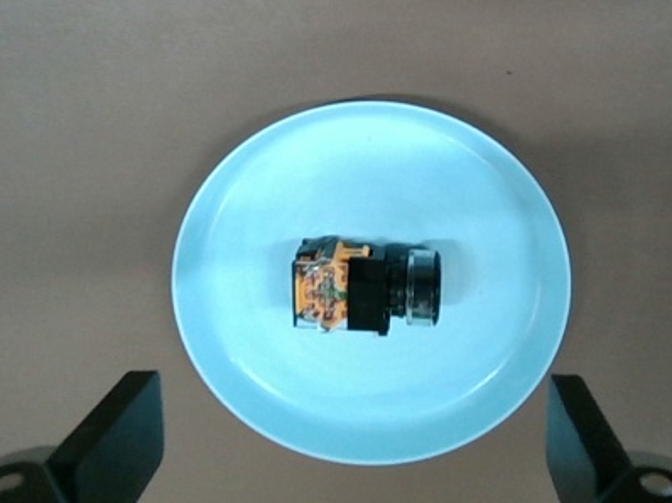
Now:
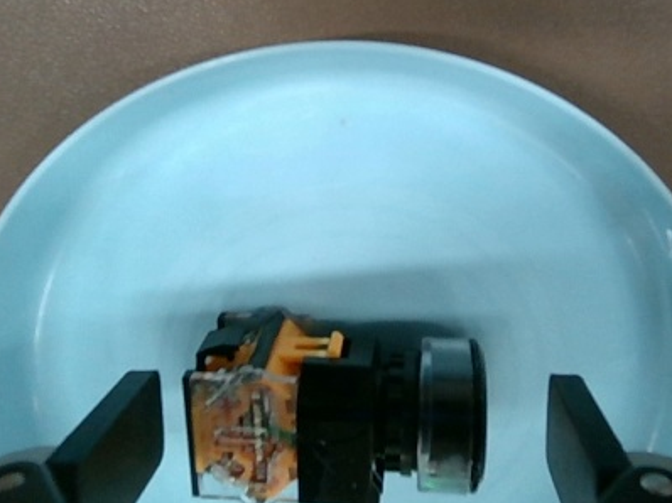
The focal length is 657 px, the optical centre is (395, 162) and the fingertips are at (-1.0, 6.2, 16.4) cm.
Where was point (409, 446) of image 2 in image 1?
[402, 300]
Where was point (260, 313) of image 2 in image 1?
[325, 238]
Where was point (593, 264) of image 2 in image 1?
[500, 213]
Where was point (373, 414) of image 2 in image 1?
[385, 283]
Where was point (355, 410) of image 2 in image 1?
[376, 281]
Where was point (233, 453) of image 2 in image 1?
[315, 303]
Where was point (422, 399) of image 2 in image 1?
[409, 278]
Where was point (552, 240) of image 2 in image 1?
[478, 201]
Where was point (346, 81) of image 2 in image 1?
[370, 119]
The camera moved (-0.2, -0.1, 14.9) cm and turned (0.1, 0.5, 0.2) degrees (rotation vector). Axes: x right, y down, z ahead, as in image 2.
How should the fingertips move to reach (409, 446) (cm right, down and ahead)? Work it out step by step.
Match in image 1: (402, 300)
Lens distortion: small
Corrected for the turn = (402, 300) rotated by (-0.1, -0.5, -0.2) degrees = (397, 301)
Shift in y = 301 - 446 = -145 px
Pixels from centre = 301 - 162 = 139 px
Depth = (focal length * move down - pixels from centre * move ahead) / shift = (657 * (-0.1) - 139 * 14.9) / (-145) = (-65.7 - 2071.1) / (-145) = -2136.8 / (-145) = 14.7 cm
Right of the camera = (x - centre x) * depth / focal length = (409 - 395) * 14.7 / 657 = 0.3 cm
Down from the camera = (y - centre y) * depth / focal length = (446 - 162) * 14.7 / 657 = 6.4 cm
From the fingertips = (right, down, depth) - fingertips = (0.3, 6.4, 14.7) - (-1.0, 6.2, 16.4) = (1.3, 0.2, -1.7) cm
Between the fingers? yes
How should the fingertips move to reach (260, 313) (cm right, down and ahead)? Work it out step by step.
Match in image 1: (325, 238)
Lens distortion: small
Corrected for the turn = (325, 238) rotated by (-0.1, -0.5, -0.2) degrees = (319, 239)
Shift in y = 239 - 313 = -74 px
Pixels from centre = 239 - 162 = 77 px
Depth = (focal length * move down - pixels from centre * move ahead) / shift = (657 * (-0.1) - 77 * 14.9) / (-74) = (-65.7 - 1147.3) / (-74) = -1213 / (-74) = 16.4 cm
Right of the camera = (x - centre x) * depth / focal length = (260 - 395) * 16.4 / 657 = -3.4 cm
Down from the camera = (y - centre y) * depth / focal length = (313 - 162) * 16.4 / 657 = 3.8 cm
From the fingertips = (right, down, depth) - fingertips = (-3.4, 3.8, 16.4) - (-1.0, 6.2, 16.4) = (-2.4, -2.4, 0.0) cm
Between the fingers? no
